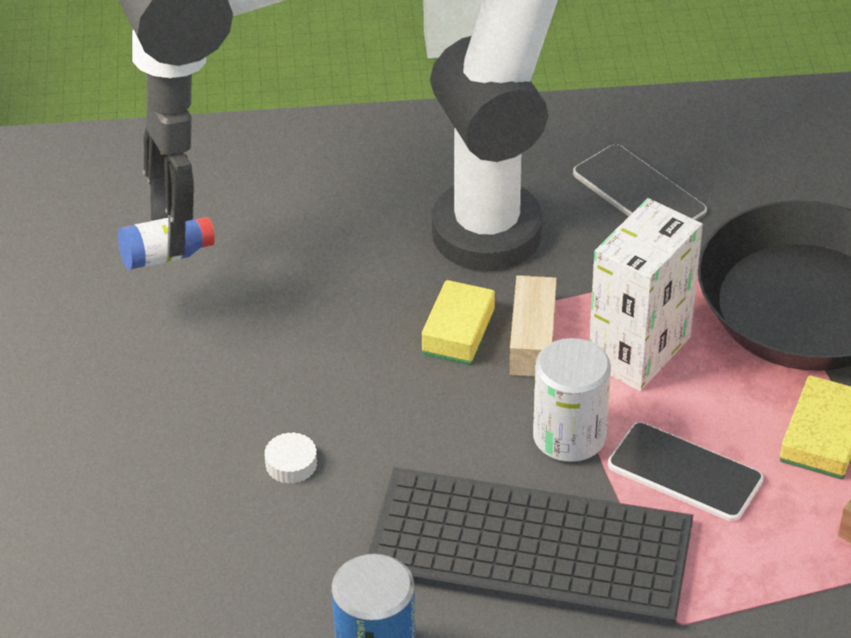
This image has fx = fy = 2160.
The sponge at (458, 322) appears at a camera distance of 227 cm.
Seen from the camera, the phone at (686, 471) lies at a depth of 215 cm.
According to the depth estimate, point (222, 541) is 211 cm from the camera.
